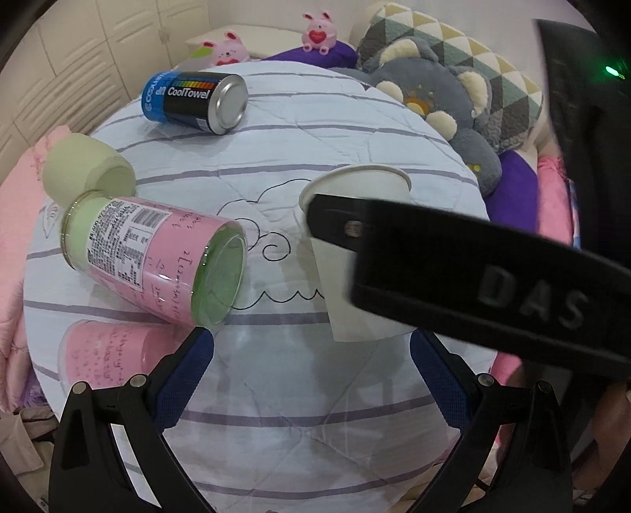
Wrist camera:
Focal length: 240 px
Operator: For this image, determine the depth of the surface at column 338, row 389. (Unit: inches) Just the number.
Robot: 5.4
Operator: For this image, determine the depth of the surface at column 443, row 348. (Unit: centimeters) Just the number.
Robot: 8.6
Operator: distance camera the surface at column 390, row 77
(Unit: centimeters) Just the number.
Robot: 55.0
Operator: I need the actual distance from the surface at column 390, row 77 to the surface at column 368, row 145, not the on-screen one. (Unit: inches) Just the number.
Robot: 22.7
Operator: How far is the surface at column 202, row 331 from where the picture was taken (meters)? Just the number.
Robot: 0.100
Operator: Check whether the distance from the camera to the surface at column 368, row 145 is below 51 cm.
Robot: yes
